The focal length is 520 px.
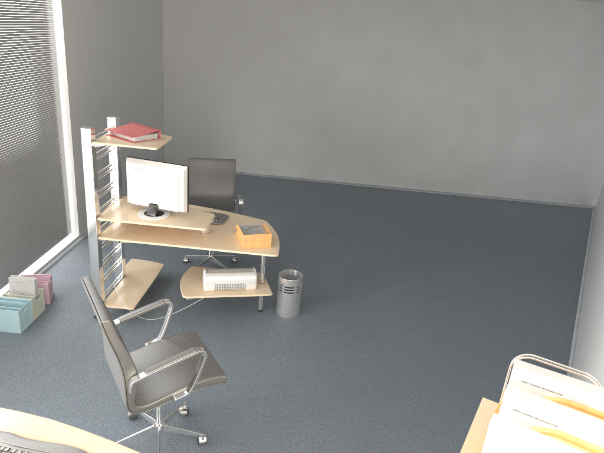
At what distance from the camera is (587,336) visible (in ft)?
12.2

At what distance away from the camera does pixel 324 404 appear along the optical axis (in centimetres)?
355

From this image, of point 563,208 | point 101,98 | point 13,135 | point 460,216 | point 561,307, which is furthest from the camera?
point 563,208

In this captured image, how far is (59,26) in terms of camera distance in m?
4.88

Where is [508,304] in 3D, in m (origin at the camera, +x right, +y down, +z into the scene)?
(2.03, 0.76, 5.12)

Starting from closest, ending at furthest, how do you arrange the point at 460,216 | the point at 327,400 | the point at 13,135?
the point at 327,400
the point at 13,135
the point at 460,216

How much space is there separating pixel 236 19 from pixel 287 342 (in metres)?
5.35

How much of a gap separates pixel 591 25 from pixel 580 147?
1.76 metres

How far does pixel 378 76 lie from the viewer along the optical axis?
786cm

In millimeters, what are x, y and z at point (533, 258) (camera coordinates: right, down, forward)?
(2773, 378, 6266)

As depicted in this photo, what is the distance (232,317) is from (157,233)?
3.16 ft

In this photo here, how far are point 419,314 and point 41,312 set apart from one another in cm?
325

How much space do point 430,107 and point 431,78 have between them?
436mm

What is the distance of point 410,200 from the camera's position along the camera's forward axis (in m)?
7.99

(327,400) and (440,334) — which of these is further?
(440,334)

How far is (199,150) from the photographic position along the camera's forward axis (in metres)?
8.42

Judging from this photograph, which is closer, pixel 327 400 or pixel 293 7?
pixel 327 400

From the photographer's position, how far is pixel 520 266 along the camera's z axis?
599 centimetres

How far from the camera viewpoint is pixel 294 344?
4175 mm

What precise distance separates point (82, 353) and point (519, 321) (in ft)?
12.3

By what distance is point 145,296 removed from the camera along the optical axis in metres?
4.67

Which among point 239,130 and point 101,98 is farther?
point 239,130

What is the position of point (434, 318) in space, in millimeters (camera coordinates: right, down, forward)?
(1202, 833, 4749)
